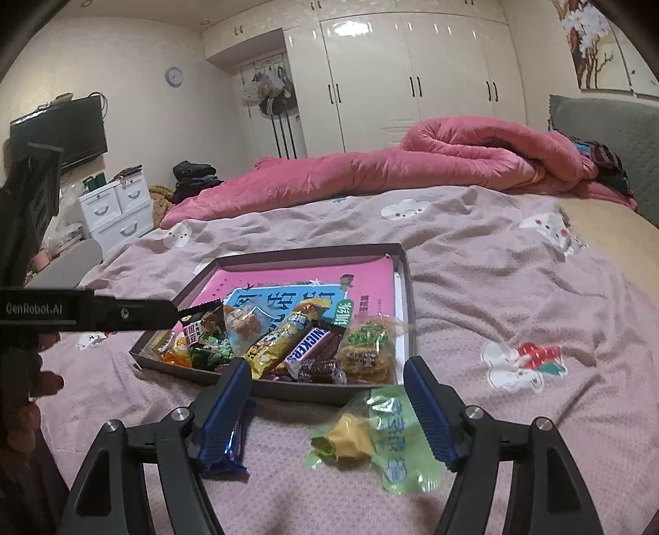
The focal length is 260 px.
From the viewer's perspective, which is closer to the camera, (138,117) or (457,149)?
(457,149)

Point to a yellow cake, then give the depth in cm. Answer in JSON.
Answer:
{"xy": [375, 432], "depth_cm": 14.0}

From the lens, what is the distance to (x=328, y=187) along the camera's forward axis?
75.2cm

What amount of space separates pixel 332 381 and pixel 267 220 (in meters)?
0.47

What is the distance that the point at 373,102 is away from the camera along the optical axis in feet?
7.16

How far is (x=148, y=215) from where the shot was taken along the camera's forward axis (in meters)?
1.43

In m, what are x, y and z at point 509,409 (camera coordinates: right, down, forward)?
(0.131, 0.099, 0.134)

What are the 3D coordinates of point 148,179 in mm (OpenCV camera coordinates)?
(-1524, -793, 1744)

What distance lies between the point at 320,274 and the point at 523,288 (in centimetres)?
26.8

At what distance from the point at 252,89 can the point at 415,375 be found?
12.310ft

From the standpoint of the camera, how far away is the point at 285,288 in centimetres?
34.8

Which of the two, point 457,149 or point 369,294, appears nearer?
point 369,294

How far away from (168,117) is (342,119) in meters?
1.72

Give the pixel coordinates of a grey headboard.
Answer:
[609,126]

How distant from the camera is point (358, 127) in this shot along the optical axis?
2355 millimetres

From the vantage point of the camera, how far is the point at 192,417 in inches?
2.65

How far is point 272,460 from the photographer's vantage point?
14.8 cm

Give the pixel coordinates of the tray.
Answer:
[403, 292]

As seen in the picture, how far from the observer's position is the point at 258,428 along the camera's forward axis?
0.18 meters

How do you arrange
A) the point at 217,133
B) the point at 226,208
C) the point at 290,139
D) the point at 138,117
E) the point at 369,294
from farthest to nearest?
the point at 290,139
the point at 217,133
the point at 138,117
the point at 226,208
the point at 369,294
